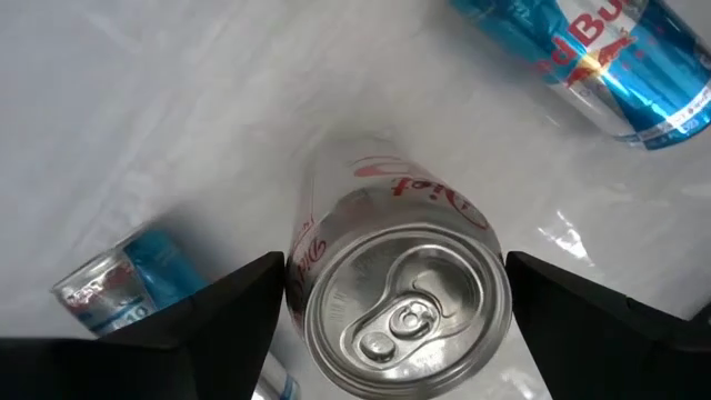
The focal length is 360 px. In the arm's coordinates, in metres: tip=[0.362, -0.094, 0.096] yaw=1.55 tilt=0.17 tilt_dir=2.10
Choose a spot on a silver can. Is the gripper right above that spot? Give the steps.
Silver can: pixel (398, 292)
Going straight down, the gripper lands at: (391, 266)
Offset right in the image ~ -0.004 m
Offset up in the image ~ 0.003 m
Image right, in the arm's axes = (cos(yaw), sin(yaw)) = (cos(1.55), sin(1.55)) = (0.021, 1.000)
Image up, in the arm's axes = (-sin(yaw), cos(yaw)) = (-1.000, 0.021)
Move = offset right * image right + offset up * image up = -0.004 * (0.021, 1.000) + 0.003 * (-1.000, 0.021) = (-0.003, -0.004) m
Goal = tip + move = (0.362, -0.094) + (-0.003, -0.004) = (0.359, -0.098) m
Length of the move = sqrt((-0.003)**2 + (-0.004)**2) = 0.005 m
Lined up (within 0.02 m)? 0.005 < 0.02, so yes
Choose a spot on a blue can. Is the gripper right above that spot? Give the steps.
Blue can: pixel (139, 277)
Going straight down, the gripper lands at: (391, 266)
Offset right in the image ~ -0.100 m
Offset up in the image ~ -0.026 m
Image right, in the arm's axes = (cos(yaw), sin(yaw)) = (cos(1.55), sin(1.55)) = (0.021, 1.000)
Image up, in the arm's axes = (-sin(yaw), cos(yaw)) = (-1.000, 0.021)
Move = offset right * image right + offset up * image up = -0.100 * (0.021, 1.000) + (-0.026) * (-1.000, 0.021) = (0.024, -0.101) m
Goal = tip + move = (0.362, -0.094) + (0.024, -0.101) = (0.386, -0.195) m
Length of the move = sqrt(0.024**2 + (-0.101)**2) = 0.104 m
Lined up (within 0.02 m)? 0.104 >= 0.02, so no
